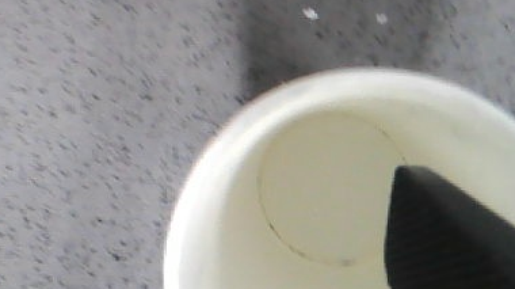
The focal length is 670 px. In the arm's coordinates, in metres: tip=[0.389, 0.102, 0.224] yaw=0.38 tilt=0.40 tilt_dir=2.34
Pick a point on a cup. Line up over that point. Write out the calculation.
Cup: pixel (286, 174)
Where the gripper would land: (202, 191)
Offset right in the picture: about 0.020 m
Offset up in the picture: about -0.020 m (measured parallel to the ground, though from here the point appears above the landing spot)
Picture right, in the arm's axes = (cos(yaw), sin(yaw)) = (cos(0.38), sin(0.38)) = (0.929, 0.371)
Picture up, in the arm's axes = (-sin(yaw), cos(yaw)) = (-0.371, 0.929)
Move = offset right * picture right + offset up * picture up = 0.020 * (0.929, 0.371) + (-0.020) * (-0.371, 0.929) = (0.026, -0.011) m
New position = tip + move = (0.389, 0.102) + (0.026, -0.011) = (0.415, 0.091) m
Distance to move = sqrt(0.026^2 + (-0.011)^2) = 0.028 m
Already lined up (within 0.02 m)? 0.028 >= 0.02, so no
